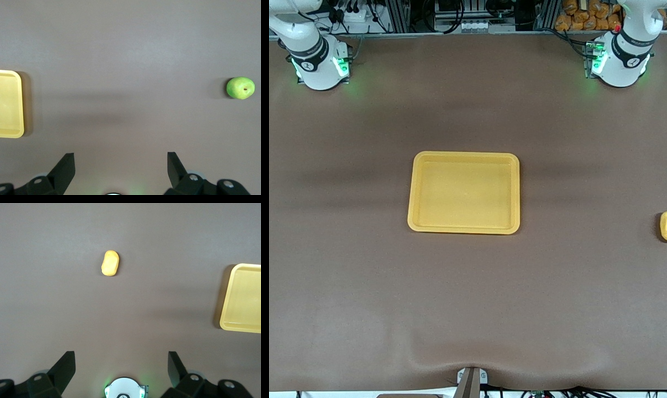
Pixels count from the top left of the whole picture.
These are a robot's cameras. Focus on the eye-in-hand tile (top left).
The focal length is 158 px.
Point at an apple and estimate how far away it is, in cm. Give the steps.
Position in the image: (240, 87)
Edges: (240, 76), (240, 99)
Apparent size = 99 - 76 = 23 px
Physical size: about 7.9 cm
Distance from the camera = focal length * physical size / apparent size = 158 * 7.9 / 23 = 54.3 cm
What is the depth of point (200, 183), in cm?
9.8
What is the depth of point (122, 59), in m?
0.588
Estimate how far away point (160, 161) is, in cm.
66.0
